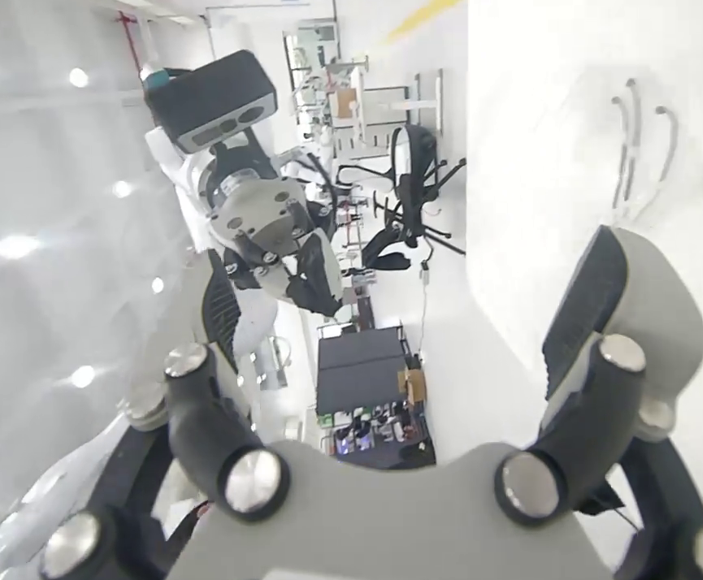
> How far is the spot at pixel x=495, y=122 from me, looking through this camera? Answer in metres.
0.405 metres.
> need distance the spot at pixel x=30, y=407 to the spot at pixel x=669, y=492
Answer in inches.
Approximately 223.4 inches.
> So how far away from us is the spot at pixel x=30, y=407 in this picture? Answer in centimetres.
That's 452.3 centimetres.
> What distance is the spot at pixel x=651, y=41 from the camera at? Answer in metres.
Approximately 0.181 metres.
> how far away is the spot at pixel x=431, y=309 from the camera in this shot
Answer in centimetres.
About 391.3 centimetres.
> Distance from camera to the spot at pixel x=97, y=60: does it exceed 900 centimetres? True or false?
False
